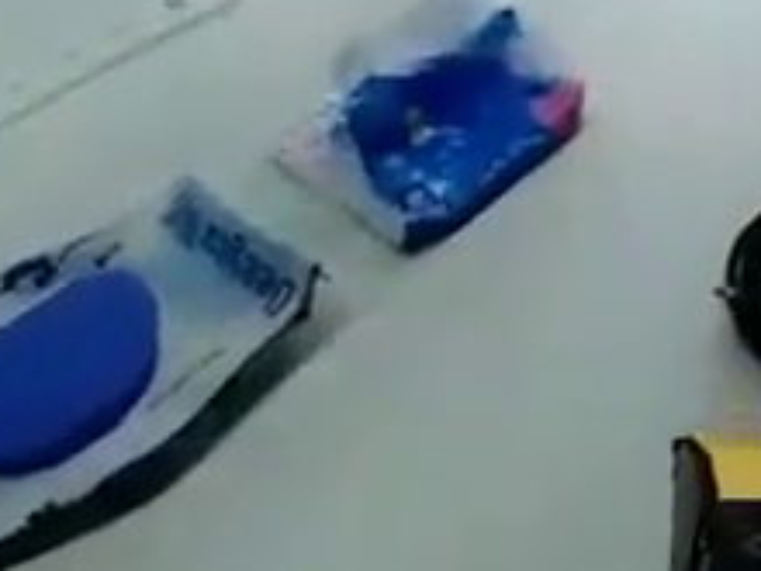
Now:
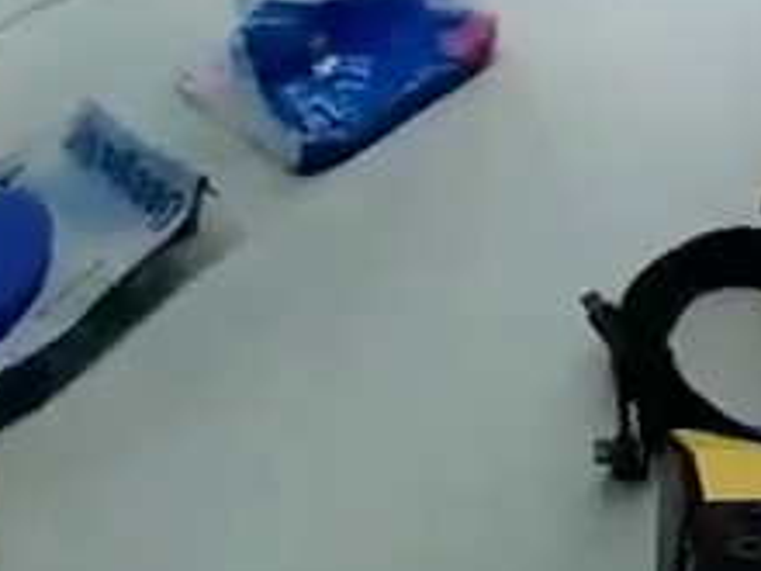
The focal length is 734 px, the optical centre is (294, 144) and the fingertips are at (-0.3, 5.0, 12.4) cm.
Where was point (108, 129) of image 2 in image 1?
[210, 208]
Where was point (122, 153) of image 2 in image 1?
[229, 236]
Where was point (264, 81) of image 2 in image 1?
[365, 157]
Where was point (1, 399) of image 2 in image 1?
[119, 490]
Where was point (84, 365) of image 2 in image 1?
[202, 454]
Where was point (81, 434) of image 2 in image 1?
[197, 521]
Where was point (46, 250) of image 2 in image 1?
[154, 335]
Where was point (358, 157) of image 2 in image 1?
[459, 233]
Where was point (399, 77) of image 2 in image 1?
[493, 149]
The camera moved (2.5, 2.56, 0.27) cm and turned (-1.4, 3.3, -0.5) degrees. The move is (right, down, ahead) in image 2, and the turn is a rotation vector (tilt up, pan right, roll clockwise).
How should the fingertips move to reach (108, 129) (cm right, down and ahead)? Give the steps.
In image 1: (210, 208)
Lens distortion: small
Without the rotation = (210, 208) rotated by (1.4, -3.3, 0.5) degrees = (167, 189)
Disparity in y = 189 - 129 = 60 px
Pixels from centre = 189 - 144 = 45 px
Depth = (focal length * move down - pixels from centre * move ahead) / disparity = (734 * 2.56 - 45 * 0.27) / 60 = (1879.04 - 12.15) / 60 = 1866.89 / 60 = 31.1 cm
Right of the camera: about -8.1 cm
Down from the camera: about -0.7 cm
From the fingertips = (right, down, depth) - fingertips = (-8.1, -0.7, 31.1) - (-0.3, 5.0, 12.4) = (-7.8, -5.7, 18.7) cm
Would the fingertips close on that exact spot? no
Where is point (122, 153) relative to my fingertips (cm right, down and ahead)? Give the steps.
In image 1: (229, 236)
Lens distortion: small
Without the rotation = (229, 236) rotated by (1.4, -3.3, 0.5) degrees = (186, 218)
Disparity in y = 218 - 153 = 65 px
Pixels from centre = 218 - 144 = 74 px
Depth = (focal length * move down - pixels from centre * move ahead) / disparity = (734 * 2.56 - 74 * 0.27) / 65 = (1879.04 - 19.98) / 65 = 1859.06 / 65 = 28.6 cm
Right of the camera = (x - centre x) * depth / focal length = (122 - 294) * 28.6 / 734 = -6.7 cm
Down from the camera = (y - centre y) * depth / focal length = (153 - 144) * 28.6 / 734 = 0.4 cm
From the fingertips = (right, down, depth) - fingertips = (-6.7, 0.4, 28.6) - (-0.3, 5.0, 12.4) = (-6.4, -4.6, 16.2) cm
Would the fingertips close on that exact spot? no
